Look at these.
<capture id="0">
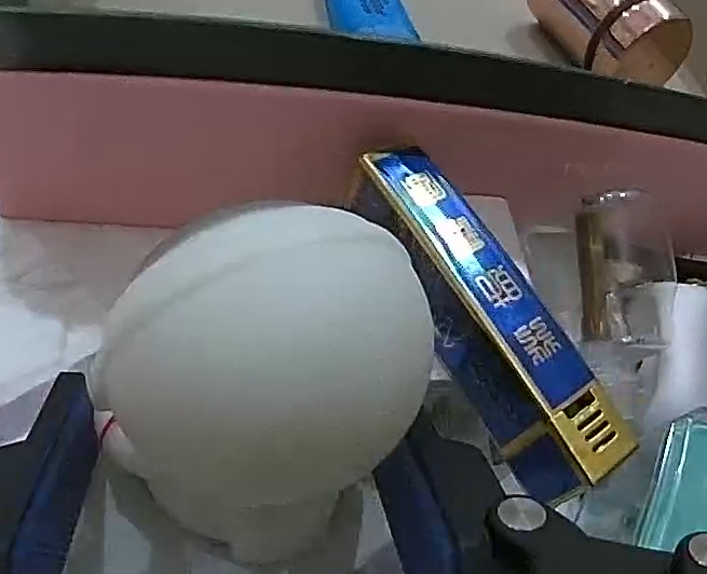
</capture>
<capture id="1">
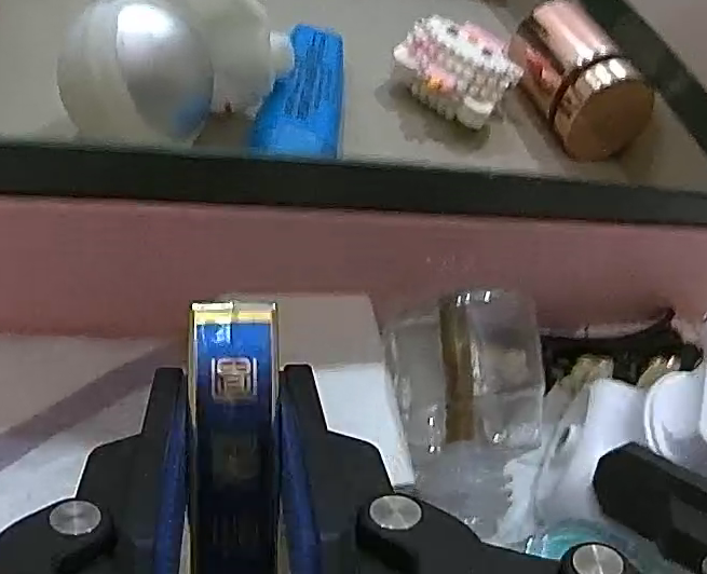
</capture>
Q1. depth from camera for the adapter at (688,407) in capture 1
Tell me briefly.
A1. Around 14.2 cm.

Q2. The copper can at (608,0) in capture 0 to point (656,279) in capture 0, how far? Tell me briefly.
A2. approx 11.3 cm

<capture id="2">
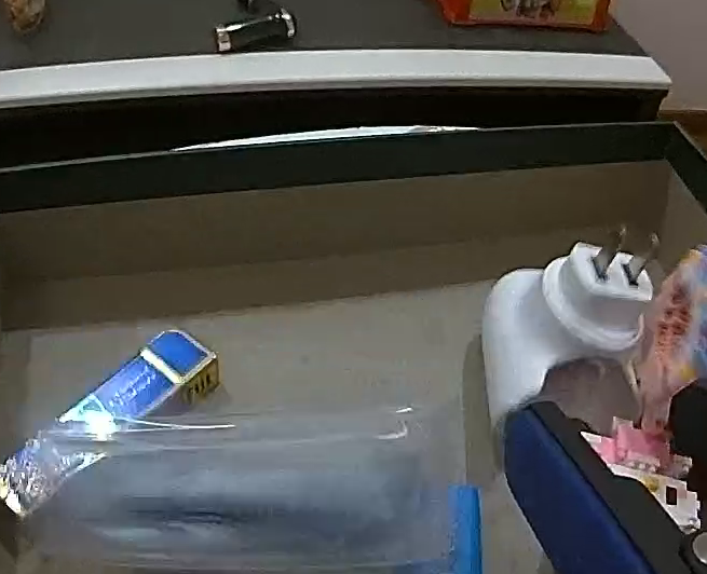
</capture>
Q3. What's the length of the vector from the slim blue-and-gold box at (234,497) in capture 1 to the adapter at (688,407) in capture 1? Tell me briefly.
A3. Just about 10.5 cm.

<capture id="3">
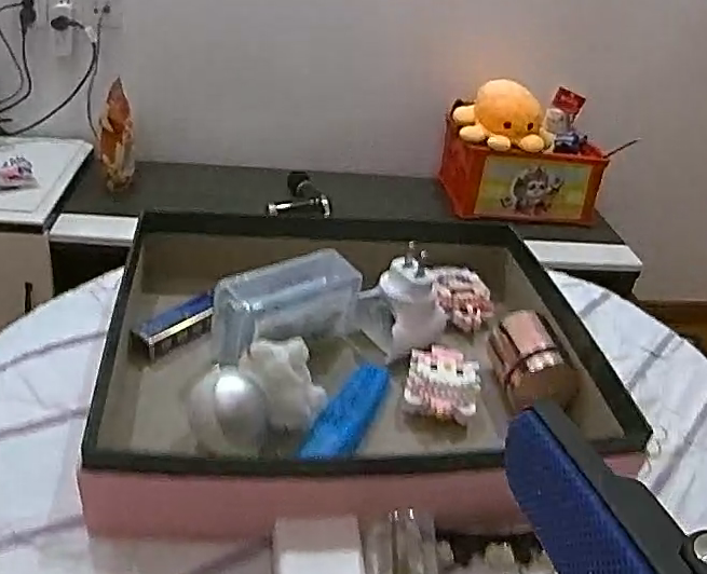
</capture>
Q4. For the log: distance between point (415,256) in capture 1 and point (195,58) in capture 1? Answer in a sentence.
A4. My estimate is 7.9 cm.

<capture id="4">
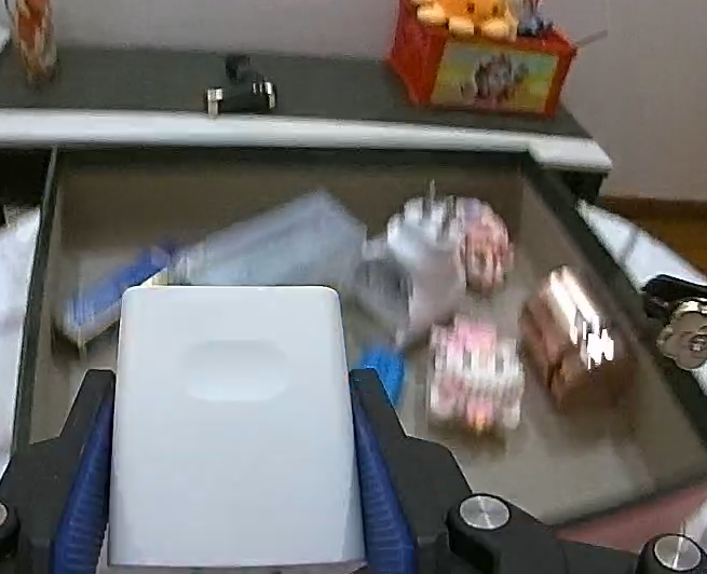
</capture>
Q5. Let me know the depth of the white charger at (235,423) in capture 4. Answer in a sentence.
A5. It's roughly 10.7 cm from the lens.

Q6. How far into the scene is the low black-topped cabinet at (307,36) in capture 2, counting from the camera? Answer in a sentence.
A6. I'd say 97.1 cm.

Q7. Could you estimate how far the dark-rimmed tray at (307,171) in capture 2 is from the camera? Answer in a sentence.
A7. I'd say 22.6 cm.

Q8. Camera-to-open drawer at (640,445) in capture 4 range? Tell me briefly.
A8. Roughly 30.4 cm from the viewpoint.

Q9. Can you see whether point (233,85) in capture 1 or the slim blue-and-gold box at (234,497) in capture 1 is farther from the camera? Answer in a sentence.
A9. That's point (233,85) in capture 1.

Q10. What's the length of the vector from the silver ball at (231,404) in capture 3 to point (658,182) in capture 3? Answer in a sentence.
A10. I get 163.6 cm.

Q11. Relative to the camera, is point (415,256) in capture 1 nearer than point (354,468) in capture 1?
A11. no

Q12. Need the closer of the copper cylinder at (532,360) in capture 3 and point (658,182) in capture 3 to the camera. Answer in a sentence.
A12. The copper cylinder at (532,360) in capture 3 is nearer the lens.

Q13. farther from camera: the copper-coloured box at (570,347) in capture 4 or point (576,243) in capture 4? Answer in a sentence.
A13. Point (576,243) in capture 4 is further away.

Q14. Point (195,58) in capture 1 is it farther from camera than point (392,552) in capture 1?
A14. yes

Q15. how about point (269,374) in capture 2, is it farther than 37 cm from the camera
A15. no

